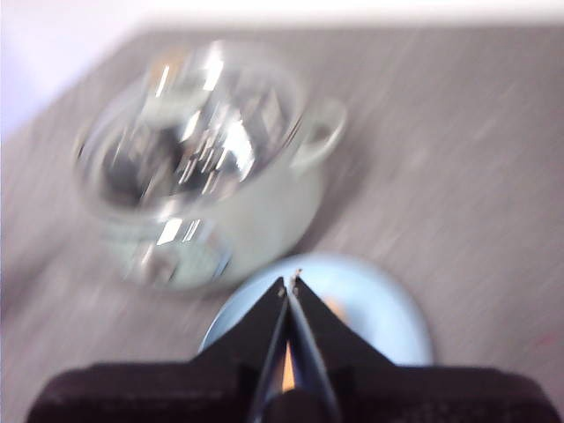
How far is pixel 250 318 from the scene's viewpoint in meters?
0.099

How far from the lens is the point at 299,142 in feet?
1.218

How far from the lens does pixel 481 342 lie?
33.9cm

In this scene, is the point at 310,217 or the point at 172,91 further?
the point at 310,217

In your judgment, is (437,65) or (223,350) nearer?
(223,350)

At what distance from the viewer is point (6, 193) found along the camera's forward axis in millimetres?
648

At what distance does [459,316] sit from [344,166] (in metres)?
0.236

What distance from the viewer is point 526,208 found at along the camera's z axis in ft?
1.359

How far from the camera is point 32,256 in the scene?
53.4 centimetres

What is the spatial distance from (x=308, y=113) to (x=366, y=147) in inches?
6.57

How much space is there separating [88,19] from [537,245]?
0.993 metres

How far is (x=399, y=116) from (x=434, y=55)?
6.30 inches

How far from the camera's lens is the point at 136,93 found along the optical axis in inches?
18.20

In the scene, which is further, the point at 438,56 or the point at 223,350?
the point at 438,56

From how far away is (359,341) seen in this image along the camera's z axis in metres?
0.089

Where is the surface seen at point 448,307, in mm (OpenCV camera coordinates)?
(146, 90, 366)

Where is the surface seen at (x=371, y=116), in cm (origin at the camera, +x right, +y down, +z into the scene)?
(11.9, -13.6, 57.5)

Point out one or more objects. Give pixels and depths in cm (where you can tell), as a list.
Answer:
- plate [379, 308]: 37.2 cm
- steamer [212, 168]
